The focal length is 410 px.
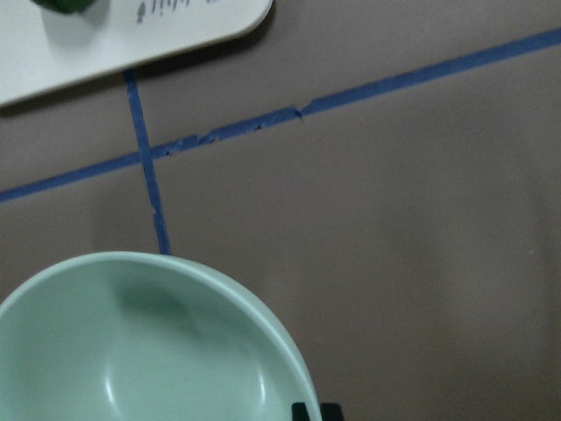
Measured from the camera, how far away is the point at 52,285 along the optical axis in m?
0.18

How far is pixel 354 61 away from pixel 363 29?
0.073ft

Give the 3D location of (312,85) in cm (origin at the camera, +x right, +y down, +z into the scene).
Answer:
(2.2, -8.7, 28.6)

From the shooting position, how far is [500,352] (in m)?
0.26

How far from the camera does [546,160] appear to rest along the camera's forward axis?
24.7 centimetres

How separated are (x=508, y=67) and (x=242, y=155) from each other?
18.4 cm

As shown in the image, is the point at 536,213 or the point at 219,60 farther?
the point at 219,60

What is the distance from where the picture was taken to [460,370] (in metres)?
0.26

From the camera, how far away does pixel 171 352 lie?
0.634ft

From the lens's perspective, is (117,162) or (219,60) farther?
(117,162)

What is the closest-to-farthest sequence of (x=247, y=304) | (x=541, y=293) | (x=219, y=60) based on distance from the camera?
(x=247, y=304), (x=541, y=293), (x=219, y=60)

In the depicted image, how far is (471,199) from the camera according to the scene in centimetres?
25.9

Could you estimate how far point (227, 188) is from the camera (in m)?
0.30

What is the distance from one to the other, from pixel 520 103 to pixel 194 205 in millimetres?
233

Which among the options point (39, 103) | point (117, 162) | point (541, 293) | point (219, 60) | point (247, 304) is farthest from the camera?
point (39, 103)

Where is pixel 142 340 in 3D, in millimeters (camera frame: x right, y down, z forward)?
(-67, 63, 195)

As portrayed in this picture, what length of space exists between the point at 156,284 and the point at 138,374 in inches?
1.93

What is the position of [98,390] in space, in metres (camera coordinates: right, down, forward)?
(-0.089, 0.088, 0.196)

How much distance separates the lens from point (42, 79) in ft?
1.12

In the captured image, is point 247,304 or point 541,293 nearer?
point 247,304

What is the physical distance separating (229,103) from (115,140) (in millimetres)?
104

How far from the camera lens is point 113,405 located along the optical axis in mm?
196

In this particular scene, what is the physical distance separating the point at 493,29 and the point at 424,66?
1.78 inches
